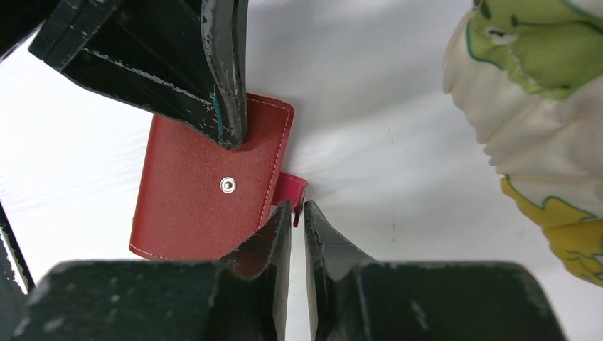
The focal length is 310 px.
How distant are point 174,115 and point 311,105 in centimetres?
7.9

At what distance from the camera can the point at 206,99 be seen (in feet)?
0.424

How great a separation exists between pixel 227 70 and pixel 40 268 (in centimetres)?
19.6

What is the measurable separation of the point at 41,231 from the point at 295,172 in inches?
6.66

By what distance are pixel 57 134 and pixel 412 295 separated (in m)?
0.229

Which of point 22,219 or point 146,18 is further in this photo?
point 22,219

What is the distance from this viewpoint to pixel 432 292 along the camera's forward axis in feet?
0.104

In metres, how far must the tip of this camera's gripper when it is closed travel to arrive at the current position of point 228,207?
0.043

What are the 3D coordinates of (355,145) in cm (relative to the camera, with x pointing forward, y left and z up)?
(18.5, -3.3, 1.5)

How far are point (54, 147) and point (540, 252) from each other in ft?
1.015

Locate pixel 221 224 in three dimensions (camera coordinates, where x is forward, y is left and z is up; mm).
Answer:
(171, 44, -30)

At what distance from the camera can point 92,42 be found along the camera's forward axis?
0.320 feet

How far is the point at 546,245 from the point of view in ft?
0.615

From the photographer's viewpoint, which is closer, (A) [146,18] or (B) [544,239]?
(A) [146,18]

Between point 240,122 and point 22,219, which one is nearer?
point 240,122

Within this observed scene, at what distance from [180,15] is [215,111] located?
4.6 cm

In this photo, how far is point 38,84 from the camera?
0.611 feet

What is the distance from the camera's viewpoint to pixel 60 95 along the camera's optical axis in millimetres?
187

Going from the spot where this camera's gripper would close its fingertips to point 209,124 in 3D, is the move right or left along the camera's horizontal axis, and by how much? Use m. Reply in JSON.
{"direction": "left", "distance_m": 0.041}

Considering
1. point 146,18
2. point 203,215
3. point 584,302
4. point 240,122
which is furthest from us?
point 584,302

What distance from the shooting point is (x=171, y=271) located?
33 millimetres

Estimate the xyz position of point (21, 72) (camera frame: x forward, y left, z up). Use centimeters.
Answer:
(18.6, 16.9, 6.1)

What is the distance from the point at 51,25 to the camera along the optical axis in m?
0.089

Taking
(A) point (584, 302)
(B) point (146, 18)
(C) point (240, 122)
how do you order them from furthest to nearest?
(A) point (584, 302), (C) point (240, 122), (B) point (146, 18)

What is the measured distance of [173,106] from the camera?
0.451ft

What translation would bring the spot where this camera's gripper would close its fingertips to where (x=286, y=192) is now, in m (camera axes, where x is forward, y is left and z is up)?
(0.034, 0.006, 0.004)

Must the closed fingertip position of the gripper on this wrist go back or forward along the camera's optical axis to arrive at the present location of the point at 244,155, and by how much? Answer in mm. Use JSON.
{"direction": "forward", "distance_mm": 19}
